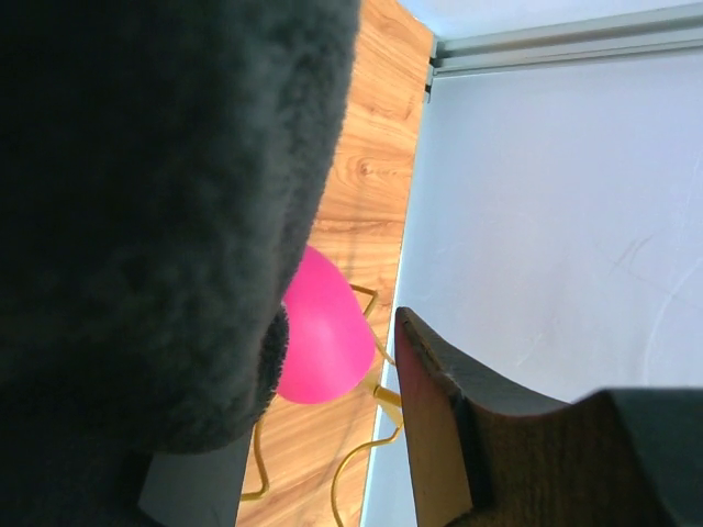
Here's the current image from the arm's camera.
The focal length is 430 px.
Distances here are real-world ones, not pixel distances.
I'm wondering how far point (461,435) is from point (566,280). 42.5cm
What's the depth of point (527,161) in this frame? 45.9cm
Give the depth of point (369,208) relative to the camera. 40.3cm
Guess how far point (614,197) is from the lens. 40.9cm
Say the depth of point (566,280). 43.6cm
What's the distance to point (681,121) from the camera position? 37.7cm
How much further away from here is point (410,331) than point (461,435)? 5.3cm
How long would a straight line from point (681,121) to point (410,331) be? 40.8cm
